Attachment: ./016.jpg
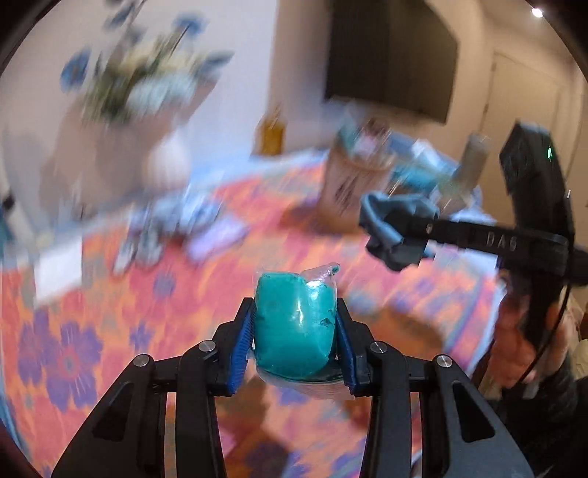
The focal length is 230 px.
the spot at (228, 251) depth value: 10.9 inches
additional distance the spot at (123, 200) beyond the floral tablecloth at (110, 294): 6.2 inches
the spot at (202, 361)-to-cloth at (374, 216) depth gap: 4.2 inches
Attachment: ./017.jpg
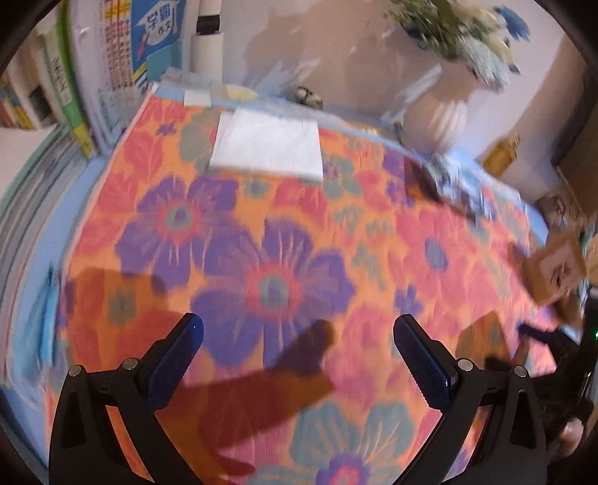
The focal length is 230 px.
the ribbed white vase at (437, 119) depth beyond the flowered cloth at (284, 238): 2.3 inches
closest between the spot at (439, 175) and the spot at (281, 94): the spot at (439, 175)
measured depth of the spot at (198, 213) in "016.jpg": 10.3 inches
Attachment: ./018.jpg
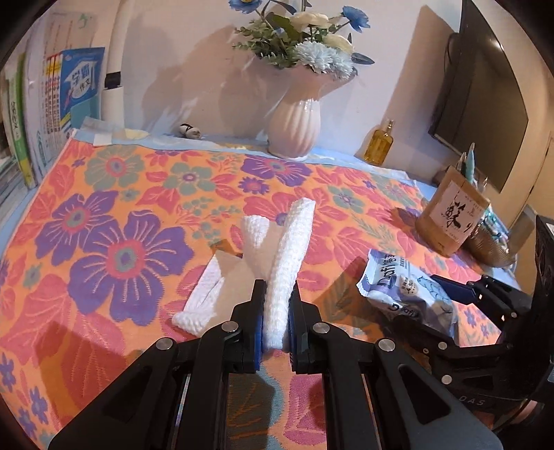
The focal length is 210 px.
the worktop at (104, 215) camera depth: 6.5 inches
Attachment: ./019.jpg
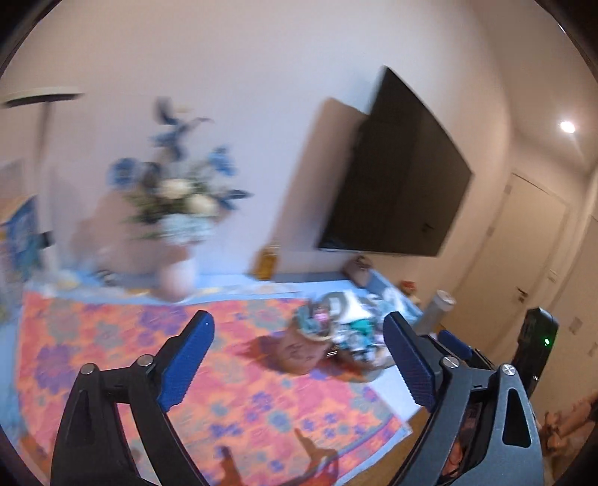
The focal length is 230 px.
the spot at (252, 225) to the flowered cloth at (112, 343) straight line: 17.8 inches
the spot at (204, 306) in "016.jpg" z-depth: 8.5 inches
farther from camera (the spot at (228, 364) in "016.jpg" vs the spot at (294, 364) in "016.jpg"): the spot at (294, 364) in "016.jpg"
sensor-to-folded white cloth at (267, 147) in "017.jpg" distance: 8.4 inches
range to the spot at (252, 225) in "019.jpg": 23.9 inches
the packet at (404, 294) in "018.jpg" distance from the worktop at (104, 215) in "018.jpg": 10.9 inches
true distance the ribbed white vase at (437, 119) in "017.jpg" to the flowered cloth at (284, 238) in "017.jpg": 10.6 inches
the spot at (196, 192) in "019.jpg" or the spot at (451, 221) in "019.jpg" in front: the spot at (196, 192) in "019.jpg"
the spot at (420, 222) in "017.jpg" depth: 8.5 inches
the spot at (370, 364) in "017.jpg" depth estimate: 5.4 inches
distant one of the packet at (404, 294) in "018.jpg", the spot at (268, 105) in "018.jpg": the spot at (268, 105) in "018.jpg"
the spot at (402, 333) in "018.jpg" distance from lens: 5.0 inches
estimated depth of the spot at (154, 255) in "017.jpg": 5.7 inches
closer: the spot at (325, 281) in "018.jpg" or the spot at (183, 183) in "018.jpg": the spot at (325, 281) in "018.jpg"
